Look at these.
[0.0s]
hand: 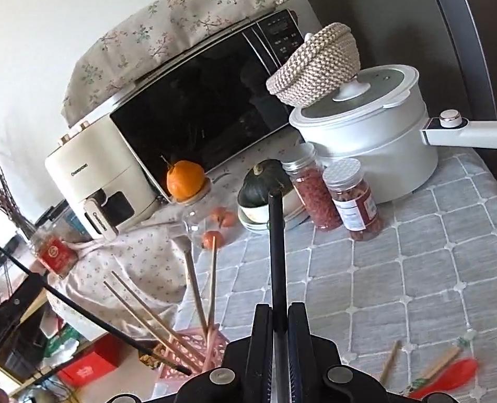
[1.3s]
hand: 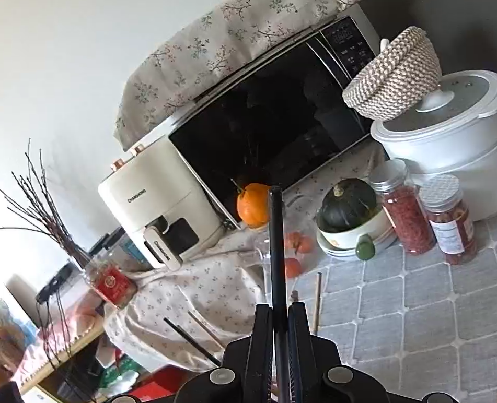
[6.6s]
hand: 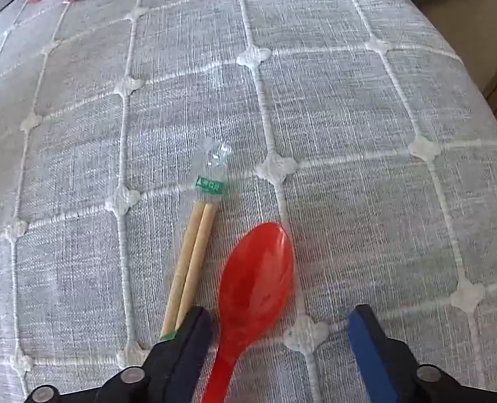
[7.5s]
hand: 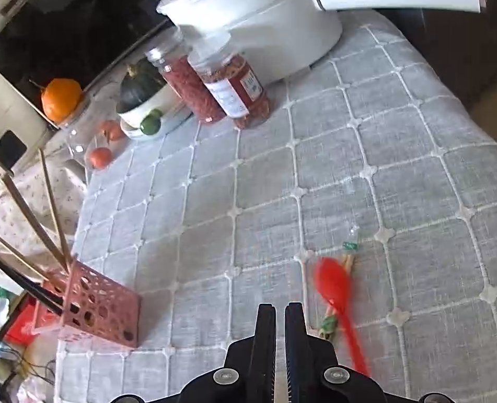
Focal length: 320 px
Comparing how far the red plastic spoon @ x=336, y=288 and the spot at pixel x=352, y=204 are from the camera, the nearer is the red plastic spoon @ x=336, y=288.
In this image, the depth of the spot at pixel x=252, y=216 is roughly 32.7 centimetres.
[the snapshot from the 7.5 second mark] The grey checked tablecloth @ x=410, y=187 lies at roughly 25.2 centimetres from the camera.
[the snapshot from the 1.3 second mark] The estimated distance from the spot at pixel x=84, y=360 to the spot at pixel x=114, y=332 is 34.0 centimetres.
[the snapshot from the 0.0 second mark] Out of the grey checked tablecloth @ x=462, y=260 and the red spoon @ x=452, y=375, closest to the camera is the red spoon.
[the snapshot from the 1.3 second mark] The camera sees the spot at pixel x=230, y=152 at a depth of 63.7 centimetres.
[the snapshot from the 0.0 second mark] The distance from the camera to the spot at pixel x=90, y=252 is 79.9 centimetres.
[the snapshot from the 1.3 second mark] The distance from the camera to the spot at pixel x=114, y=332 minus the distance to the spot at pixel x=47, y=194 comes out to -14.5 centimetres.
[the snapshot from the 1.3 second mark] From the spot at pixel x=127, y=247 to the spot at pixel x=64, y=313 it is 41.1 centimetres.
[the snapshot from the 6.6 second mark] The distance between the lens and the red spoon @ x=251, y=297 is 11.4 centimetres.
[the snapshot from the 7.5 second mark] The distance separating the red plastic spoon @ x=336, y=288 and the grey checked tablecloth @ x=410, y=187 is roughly 11.0 centimetres.
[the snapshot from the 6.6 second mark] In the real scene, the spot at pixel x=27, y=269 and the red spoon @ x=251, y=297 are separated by 11.9 centimetres, point to point.
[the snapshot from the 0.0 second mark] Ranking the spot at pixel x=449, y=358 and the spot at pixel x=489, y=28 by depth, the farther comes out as the spot at pixel x=489, y=28.
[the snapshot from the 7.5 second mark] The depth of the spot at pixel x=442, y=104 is 27.6 centimetres.
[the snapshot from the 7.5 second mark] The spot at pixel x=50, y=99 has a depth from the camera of 45.6 centimetres.
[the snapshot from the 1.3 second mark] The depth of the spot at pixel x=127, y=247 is 84.6 centimetres.
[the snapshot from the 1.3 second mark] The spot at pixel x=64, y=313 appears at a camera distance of 94.1 centimetres.
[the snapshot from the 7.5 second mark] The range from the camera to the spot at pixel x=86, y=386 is 31.5 centimetres.
